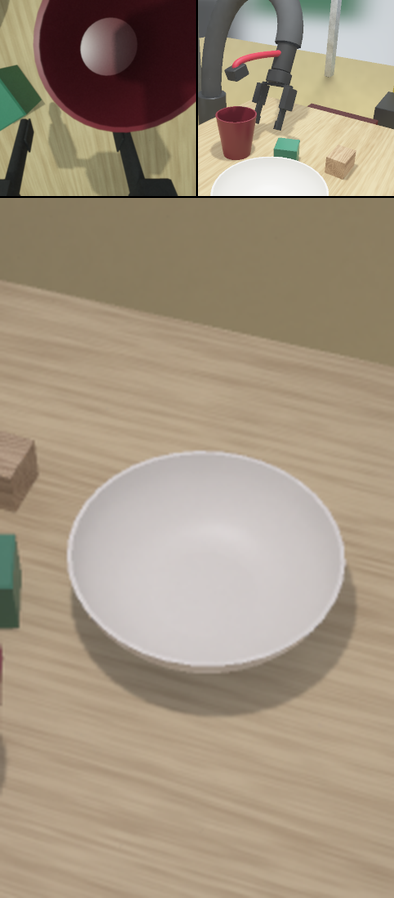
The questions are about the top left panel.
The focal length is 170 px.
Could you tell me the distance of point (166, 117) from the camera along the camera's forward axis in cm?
9.0

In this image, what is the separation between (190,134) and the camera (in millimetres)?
200

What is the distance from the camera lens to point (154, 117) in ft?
0.306

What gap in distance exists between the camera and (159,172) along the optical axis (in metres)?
0.214

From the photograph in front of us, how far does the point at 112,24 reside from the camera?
16.1 cm

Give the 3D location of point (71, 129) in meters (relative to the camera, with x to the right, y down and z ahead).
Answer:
(-0.033, 0.038, 0.196)

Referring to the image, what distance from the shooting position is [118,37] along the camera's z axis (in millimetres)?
164

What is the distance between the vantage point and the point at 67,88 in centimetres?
10.2

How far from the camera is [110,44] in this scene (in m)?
0.166

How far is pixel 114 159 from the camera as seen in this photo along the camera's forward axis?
20.8cm
